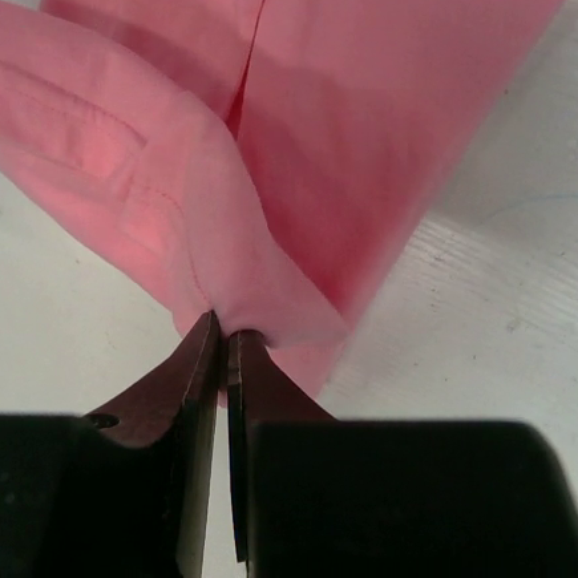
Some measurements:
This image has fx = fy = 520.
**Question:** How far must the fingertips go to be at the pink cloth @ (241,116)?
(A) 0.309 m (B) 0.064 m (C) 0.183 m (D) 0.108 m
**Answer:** D

